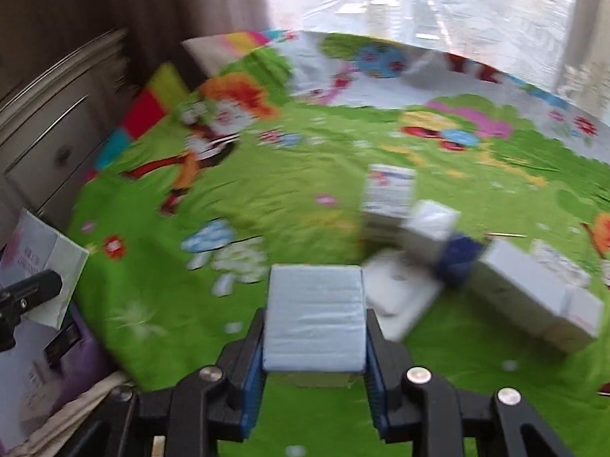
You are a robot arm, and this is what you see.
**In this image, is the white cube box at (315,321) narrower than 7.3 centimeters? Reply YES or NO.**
YES

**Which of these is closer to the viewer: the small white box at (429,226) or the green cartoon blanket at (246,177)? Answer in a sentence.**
Checking the small white box at (429,226) against the green cartoon blanket at (246,177), the one with less depth is the small white box.

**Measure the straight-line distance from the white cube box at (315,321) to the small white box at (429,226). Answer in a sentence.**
The Euclidean distance from the white cube box at (315,321) to the small white box at (429,226) measures 16.6 centimeters.

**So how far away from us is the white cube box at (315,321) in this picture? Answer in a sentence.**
From where the picture was taken, the white cube box at (315,321) is about 9.7 centimeters away.

